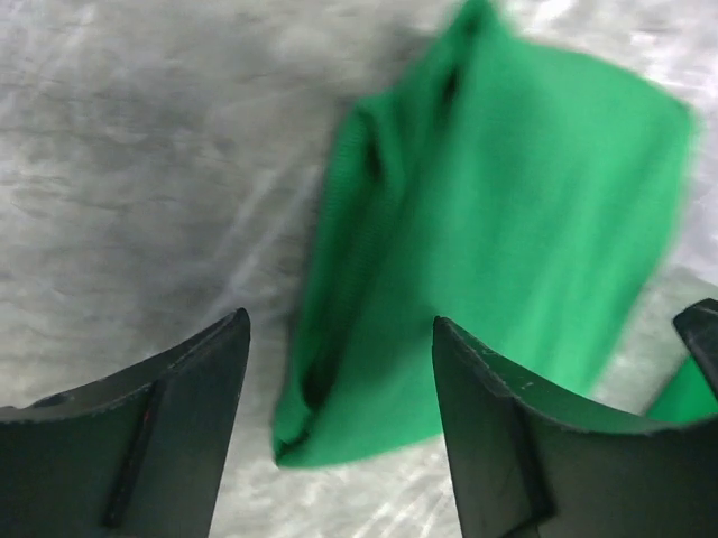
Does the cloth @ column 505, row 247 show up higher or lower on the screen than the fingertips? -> higher
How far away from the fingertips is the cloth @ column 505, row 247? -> 65 millimeters
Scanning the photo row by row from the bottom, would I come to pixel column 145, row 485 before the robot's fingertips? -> yes
